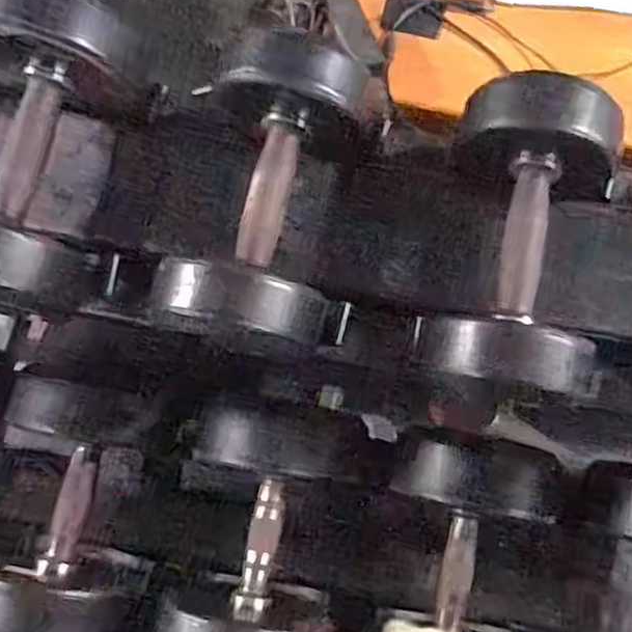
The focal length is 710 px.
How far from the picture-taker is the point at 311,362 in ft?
2.42

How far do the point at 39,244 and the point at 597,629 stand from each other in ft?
2.33

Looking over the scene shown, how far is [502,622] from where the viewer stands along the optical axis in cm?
79.4

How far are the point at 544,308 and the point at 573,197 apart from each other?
10.6cm

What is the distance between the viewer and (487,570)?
0.79 meters

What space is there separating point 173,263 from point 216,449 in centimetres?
27.2

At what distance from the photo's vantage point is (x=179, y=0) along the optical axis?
32.16 inches

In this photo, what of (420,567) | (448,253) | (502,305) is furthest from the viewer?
(420,567)

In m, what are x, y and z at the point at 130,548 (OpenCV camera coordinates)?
(-0.212, 0.272, 0.865)

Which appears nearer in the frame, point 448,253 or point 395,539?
point 448,253

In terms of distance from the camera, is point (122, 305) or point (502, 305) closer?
point (502, 305)

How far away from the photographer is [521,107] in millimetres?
539

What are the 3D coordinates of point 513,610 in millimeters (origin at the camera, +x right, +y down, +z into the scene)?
(228, 339, 796)

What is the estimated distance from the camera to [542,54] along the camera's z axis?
791 mm

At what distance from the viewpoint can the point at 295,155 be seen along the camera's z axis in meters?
0.60

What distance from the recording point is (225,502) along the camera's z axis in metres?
0.86

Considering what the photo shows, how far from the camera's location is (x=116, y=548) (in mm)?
866

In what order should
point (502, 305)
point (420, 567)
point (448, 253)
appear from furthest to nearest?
point (420, 567) > point (448, 253) > point (502, 305)

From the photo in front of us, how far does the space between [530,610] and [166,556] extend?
1.399ft

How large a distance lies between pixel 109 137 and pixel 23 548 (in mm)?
537

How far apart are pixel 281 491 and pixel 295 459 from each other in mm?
46

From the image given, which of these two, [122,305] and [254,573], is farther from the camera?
[254,573]

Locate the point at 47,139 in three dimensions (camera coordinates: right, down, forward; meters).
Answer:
(-0.228, -0.152, 0.651)
